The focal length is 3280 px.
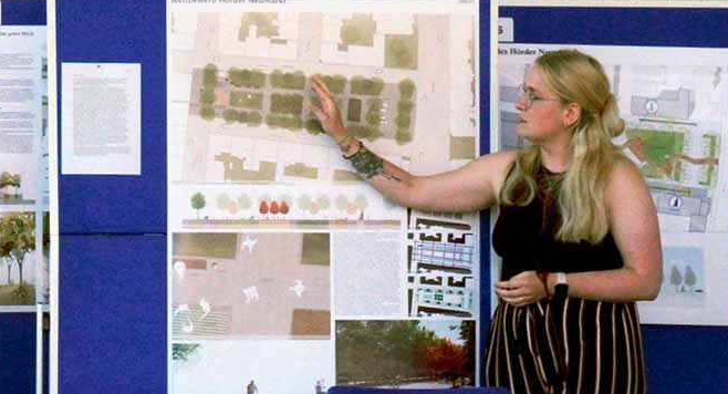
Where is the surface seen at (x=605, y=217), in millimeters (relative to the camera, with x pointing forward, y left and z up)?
(8586, -631, -53)

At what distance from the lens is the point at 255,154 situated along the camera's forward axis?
919 cm

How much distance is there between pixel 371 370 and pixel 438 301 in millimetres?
275

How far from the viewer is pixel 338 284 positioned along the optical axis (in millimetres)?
9186

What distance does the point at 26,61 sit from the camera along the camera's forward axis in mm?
9924

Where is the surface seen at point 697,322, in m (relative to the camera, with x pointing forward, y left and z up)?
(9.87, -1.00, -0.38)

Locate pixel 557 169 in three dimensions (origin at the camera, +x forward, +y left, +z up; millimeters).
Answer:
(8793, -516, 72)

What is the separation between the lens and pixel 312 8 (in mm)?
9267

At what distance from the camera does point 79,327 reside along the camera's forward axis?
357 inches

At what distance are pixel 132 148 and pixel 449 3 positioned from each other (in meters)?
1.00

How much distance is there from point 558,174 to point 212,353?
1118 mm

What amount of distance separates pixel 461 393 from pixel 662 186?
3.20m

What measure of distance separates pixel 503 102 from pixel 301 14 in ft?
2.93

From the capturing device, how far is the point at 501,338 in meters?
8.72

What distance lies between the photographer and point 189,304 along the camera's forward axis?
9.11m

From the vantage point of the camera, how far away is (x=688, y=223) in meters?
9.92

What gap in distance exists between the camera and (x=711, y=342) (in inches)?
391

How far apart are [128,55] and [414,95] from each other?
0.82m
